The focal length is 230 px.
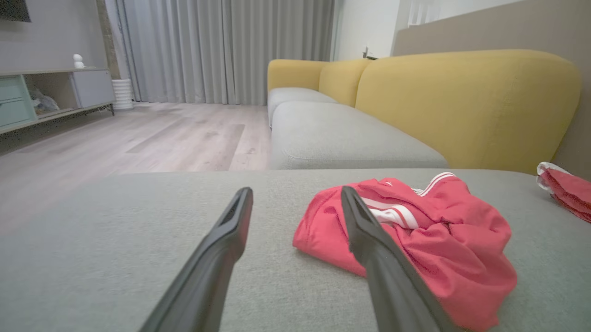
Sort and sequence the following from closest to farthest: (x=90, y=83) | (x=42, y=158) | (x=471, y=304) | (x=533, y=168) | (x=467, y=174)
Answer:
(x=471, y=304), (x=467, y=174), (x=533, y=168), (x=42, y=158), (x=90, y=83)

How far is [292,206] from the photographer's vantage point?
1.068 ft

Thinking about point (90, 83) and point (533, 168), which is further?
point (90, 83)

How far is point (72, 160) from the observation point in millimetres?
1333

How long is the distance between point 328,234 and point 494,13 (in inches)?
52.07

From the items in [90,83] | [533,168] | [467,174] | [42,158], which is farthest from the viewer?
[90,83]

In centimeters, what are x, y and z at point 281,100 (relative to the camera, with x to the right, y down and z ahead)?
(-10.3, -58.0, 172.7)

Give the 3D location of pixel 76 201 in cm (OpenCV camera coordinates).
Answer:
(-33.2, 3.8, 33.0)

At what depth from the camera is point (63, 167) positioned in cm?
124.7

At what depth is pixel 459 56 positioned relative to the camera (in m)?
0.818

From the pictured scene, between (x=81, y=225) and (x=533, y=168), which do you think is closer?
(x=81, y=225)

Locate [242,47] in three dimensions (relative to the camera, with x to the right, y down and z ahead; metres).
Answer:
(-0.769, -1.864, 3.230)

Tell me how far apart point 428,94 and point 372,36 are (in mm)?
1491

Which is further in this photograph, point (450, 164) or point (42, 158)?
point (42, 158)

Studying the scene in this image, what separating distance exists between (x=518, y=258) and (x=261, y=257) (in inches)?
11.69

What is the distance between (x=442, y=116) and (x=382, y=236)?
3.085ft

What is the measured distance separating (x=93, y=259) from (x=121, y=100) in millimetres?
3195

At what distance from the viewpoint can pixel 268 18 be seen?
3126mm

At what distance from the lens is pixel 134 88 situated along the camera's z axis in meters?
3.223

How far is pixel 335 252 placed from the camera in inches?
8.96

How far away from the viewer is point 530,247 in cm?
26.9

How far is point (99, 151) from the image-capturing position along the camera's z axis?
1494 mm

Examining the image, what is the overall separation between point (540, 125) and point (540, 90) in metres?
0.106
